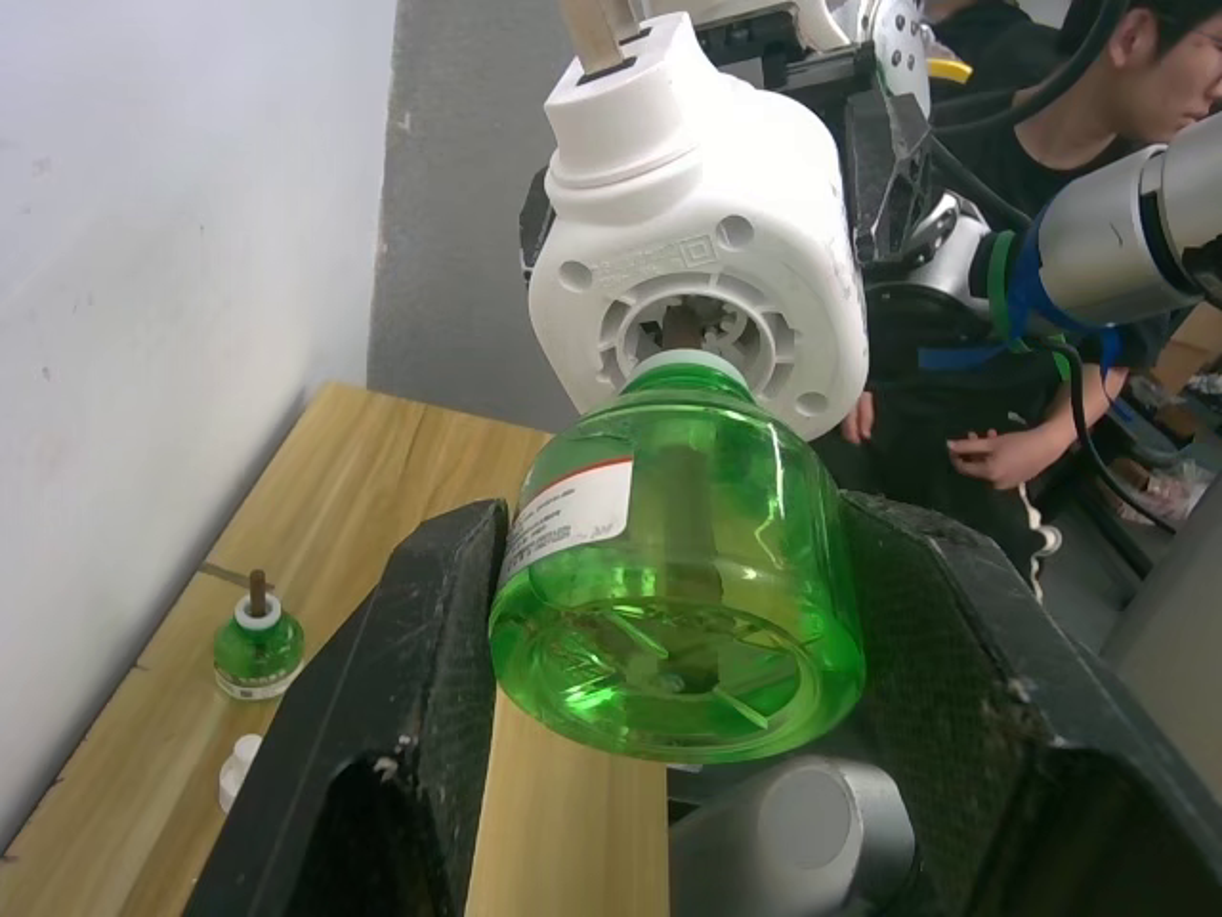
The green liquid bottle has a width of 42 mm.
